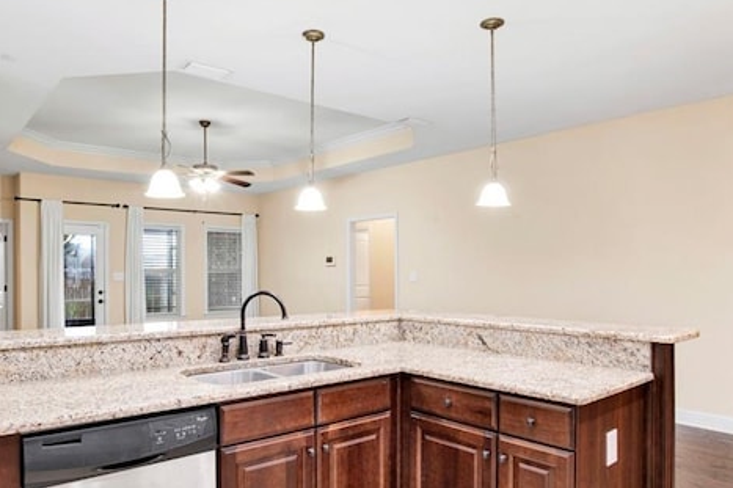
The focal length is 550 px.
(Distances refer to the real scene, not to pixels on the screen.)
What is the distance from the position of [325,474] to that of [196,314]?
6.78 m

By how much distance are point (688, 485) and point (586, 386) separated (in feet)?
6.12

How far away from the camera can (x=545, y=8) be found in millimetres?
2917

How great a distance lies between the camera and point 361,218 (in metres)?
7.38

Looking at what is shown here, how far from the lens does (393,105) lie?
14.7 ft

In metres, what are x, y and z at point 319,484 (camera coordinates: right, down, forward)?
(-0.19, 0.96, 2.12)

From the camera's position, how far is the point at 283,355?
2683mm

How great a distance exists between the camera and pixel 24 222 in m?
6.81

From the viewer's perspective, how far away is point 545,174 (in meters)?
5.45

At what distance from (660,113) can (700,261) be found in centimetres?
124

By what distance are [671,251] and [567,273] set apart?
885 mm

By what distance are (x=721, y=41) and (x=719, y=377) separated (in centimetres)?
249

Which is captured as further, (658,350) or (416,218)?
(416,218)

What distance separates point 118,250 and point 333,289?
10.3 feet

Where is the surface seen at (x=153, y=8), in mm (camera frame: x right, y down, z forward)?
(-1078, -1181, 2747)

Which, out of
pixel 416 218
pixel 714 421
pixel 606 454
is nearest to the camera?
pixel 606 454

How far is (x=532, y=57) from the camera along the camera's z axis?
3537 mm

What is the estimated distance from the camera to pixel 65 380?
6.76 feet

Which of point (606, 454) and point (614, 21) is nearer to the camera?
point (606, 454)

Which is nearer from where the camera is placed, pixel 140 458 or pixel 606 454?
pixel 140 458

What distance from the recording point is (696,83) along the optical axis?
13.5 ft

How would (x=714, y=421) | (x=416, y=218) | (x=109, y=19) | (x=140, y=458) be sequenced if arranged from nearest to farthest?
(x=140, y=458), (x=109, y=19), (x=714, y=421), (x=416, y=218)

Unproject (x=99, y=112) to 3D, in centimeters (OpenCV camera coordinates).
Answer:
(-268, -132, 537)
